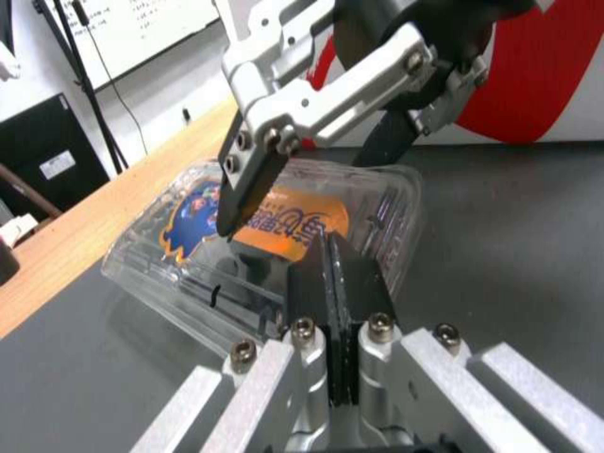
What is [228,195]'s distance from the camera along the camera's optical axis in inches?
5.49

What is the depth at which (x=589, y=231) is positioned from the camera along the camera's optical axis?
0.13 m

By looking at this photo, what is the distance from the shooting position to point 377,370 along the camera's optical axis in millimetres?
92

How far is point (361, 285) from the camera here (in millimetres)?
114

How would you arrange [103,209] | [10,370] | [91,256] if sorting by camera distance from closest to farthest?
[10,370], [91,256], [103,209]

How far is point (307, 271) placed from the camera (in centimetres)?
12.4

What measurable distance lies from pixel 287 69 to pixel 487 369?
10.3 cm

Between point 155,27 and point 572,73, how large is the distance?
2.40 metres

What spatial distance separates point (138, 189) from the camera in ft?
1.33

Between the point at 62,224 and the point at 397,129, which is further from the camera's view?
the point at 62,224

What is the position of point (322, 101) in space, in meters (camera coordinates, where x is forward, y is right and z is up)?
(0.105, 0.007, 0.033)

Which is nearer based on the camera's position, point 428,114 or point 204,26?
point 428,114

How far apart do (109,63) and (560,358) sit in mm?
2359

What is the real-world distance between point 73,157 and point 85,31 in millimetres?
614

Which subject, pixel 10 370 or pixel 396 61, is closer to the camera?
pixel 396 61

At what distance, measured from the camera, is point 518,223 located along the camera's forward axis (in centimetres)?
14.9

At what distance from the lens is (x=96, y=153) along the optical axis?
2094 millimetres

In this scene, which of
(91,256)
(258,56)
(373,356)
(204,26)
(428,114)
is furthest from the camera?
(204,26)

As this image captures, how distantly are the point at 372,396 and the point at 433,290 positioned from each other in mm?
63

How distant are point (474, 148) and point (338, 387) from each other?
6.43 inches

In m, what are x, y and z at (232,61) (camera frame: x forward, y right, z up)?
(0.118, -0.027, 0.049)

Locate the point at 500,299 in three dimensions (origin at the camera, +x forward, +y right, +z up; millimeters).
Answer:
(127, 83, -22)

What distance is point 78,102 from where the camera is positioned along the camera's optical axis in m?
1.98
